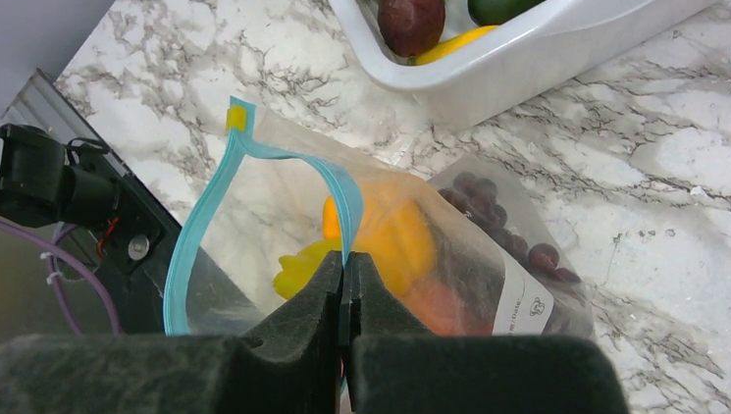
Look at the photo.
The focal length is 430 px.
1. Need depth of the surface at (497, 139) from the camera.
That's 37.5 centimeters.
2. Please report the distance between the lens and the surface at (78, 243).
It's 52.7 centimeters away.
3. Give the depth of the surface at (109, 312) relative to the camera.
It's about 47.7 centimeters away.
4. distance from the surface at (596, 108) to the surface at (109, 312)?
It's about 53.7 centimeters.
